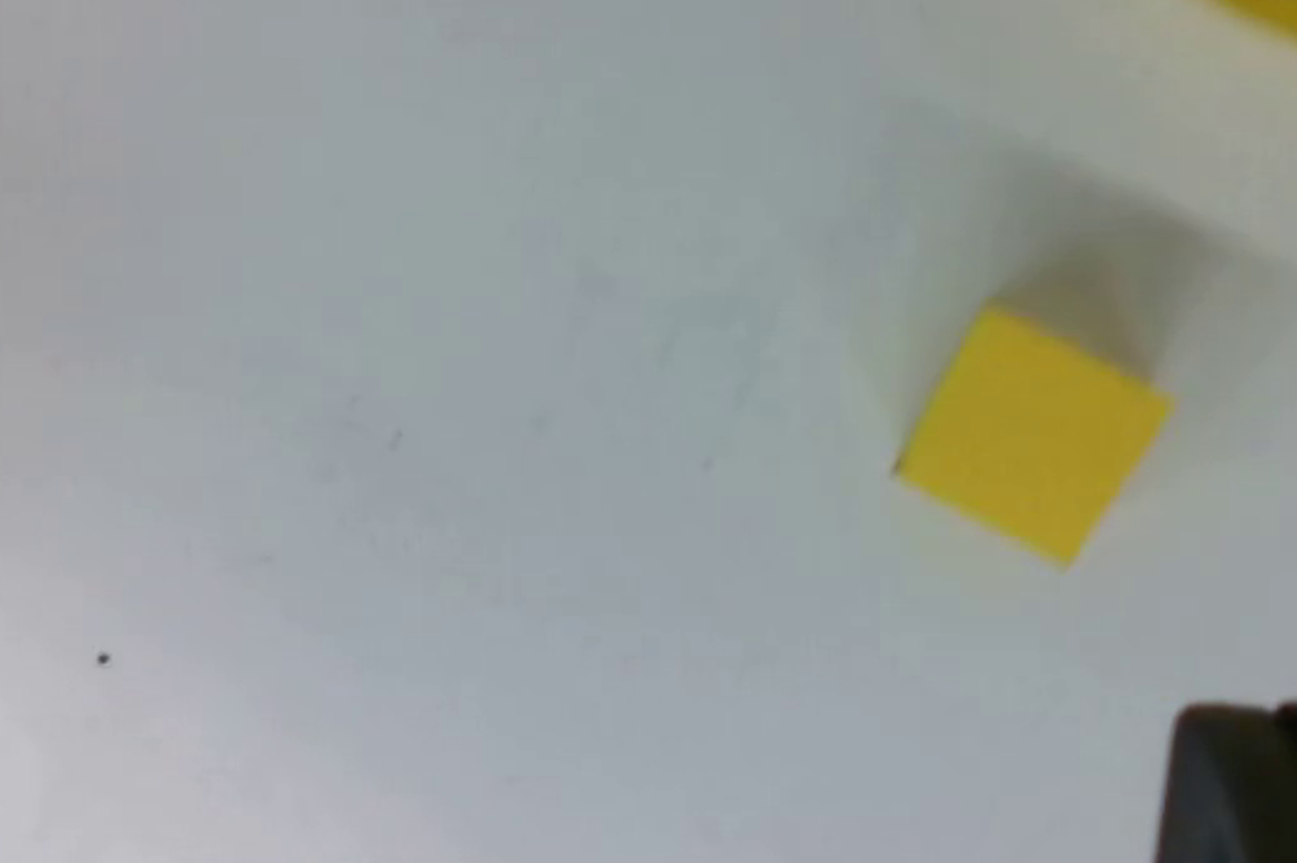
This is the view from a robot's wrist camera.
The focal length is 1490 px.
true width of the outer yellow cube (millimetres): 34
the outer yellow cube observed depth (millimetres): 254
